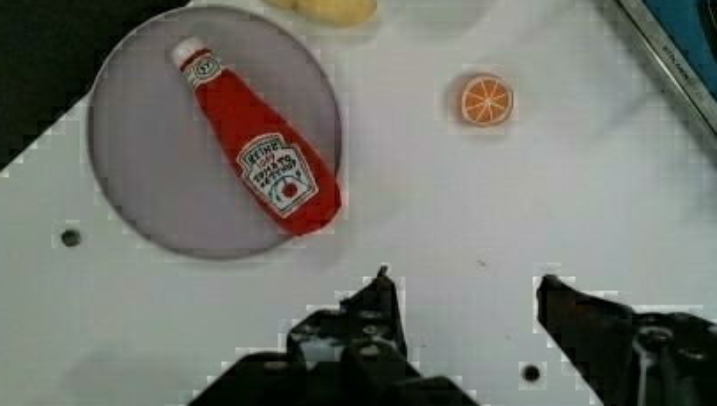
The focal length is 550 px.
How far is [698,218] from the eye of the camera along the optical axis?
0.55 metres

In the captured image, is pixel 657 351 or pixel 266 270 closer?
pixel 657 351

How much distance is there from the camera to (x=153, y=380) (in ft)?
1.84

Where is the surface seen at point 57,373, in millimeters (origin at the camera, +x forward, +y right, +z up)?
(558, -305, -172)

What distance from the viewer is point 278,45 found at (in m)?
0.54

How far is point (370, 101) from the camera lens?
1.814 ft

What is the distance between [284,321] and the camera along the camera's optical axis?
55.2cm

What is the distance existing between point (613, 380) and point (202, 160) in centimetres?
45.9

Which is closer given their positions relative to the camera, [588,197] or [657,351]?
[657,351]

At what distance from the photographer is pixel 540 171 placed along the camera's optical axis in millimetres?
549

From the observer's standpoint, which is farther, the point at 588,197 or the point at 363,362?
the point at 588,197

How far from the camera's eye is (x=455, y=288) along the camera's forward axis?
0.55m

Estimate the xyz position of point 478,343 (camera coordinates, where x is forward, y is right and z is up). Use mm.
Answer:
(548, 121, -141)

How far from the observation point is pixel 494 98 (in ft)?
1.78

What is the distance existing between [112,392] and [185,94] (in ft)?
1.01

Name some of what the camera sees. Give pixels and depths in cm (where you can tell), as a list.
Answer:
- table (477, 215): 55.1 cm
- ketchup (262, 151)
- orange slice (485, 100): 54.4 cm
- plate (140, 171): 52.9 cm

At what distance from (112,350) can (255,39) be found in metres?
0.34

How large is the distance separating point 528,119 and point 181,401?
453 mm
